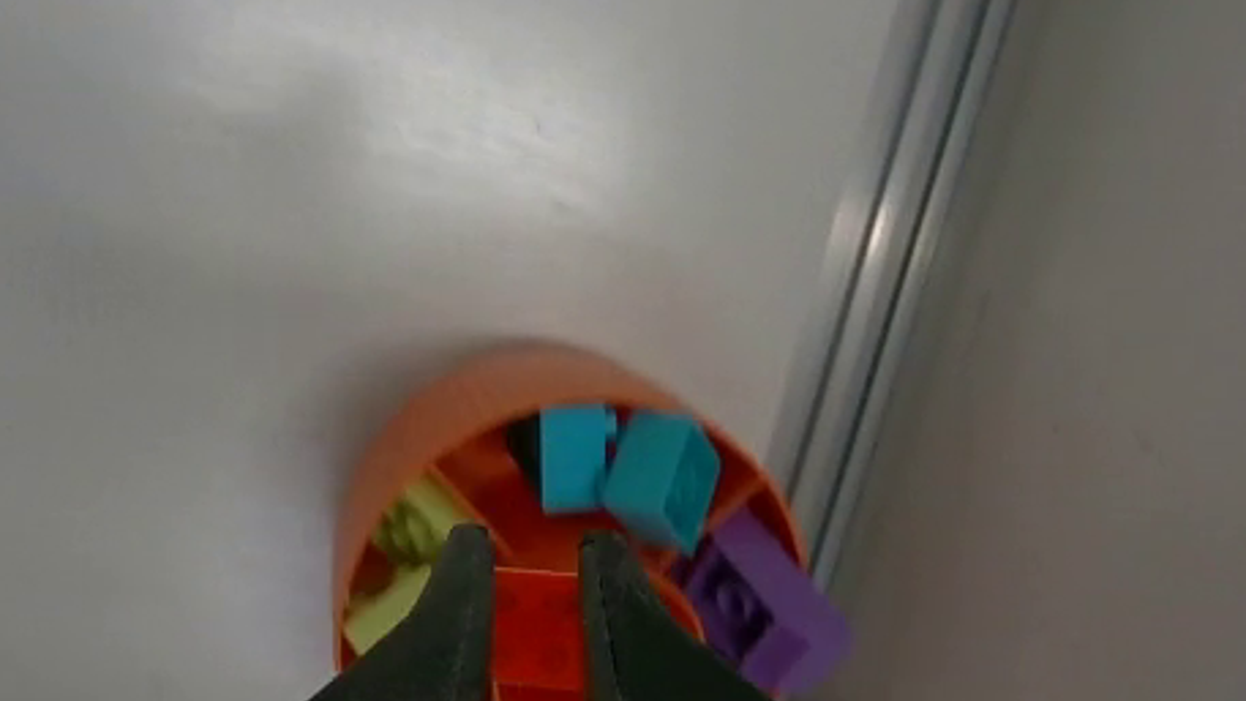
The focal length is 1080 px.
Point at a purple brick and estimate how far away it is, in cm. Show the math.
Location: (772, 601)
Opposite edges: (703, 545), (821, 677)
Size in pixels = √((821 - 703)² + (677 - 545)²) = 177 px
Actual size ≈ 5.4 cm
Distance = focal length × actual size / size in pixels = 1080 × 5.4 / 177 = 32.9 cm
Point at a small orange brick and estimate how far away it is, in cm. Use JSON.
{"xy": [535, 631], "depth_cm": 14.2}
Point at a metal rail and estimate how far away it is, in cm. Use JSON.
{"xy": [922, 162], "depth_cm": 42.1}
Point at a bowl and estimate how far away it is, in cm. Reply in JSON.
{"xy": [383, 473], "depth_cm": 32.6}
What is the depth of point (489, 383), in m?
0.35
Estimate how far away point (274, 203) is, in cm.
36.6
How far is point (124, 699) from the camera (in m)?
0.40
